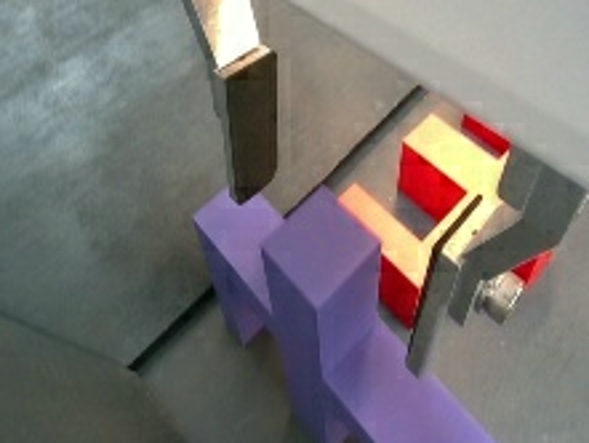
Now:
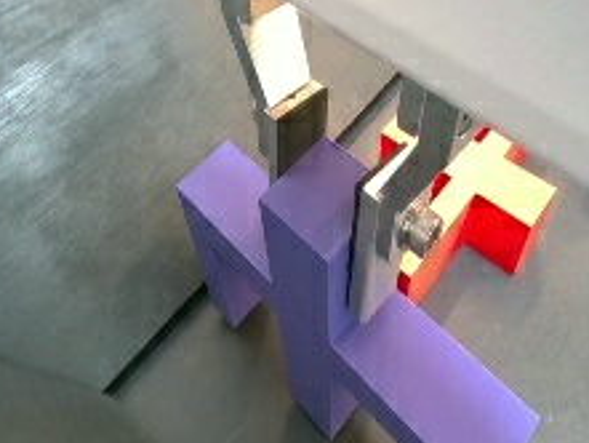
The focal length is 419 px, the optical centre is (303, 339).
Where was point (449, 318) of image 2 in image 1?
[456, 330]
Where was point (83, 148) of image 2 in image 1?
[120, 140]
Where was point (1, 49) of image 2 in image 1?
[50, 44]
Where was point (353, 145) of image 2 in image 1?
[375, 148]
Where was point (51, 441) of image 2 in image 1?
[81, 410]
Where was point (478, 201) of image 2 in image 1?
hidden
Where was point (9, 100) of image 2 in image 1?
[55, 92]
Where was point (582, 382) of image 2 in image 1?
[581, 406]
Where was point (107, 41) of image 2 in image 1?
[146, 39]
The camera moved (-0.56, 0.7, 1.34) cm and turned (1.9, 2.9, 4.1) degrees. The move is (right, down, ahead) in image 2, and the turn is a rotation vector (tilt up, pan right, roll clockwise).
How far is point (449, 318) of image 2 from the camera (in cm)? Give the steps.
Match in image 1: (456, 330)
Lens distortion: small
Corrected for the turn = (456, 330) rotated by (-1.9, -2.9, -4.1) degrees = (432, 334)
Parallax in x = 432 − 449 = -17 px
Pixels from centre = 432 − 303 = 129 px
Depth = (focal length × move right − pixels from centre × move ahead) / parallax = (419 × (-0.56) − 129 × 1.34) / (-17) = (-234.64 − 172.86) / (-17) = -407.5 / (-17) = 24.0 cm
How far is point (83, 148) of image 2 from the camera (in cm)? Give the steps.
Match in image 1: (120, 140)
Lens distortion: small, but non-square pixels can throw off triangulation
Depth ≈ 21.7 cm
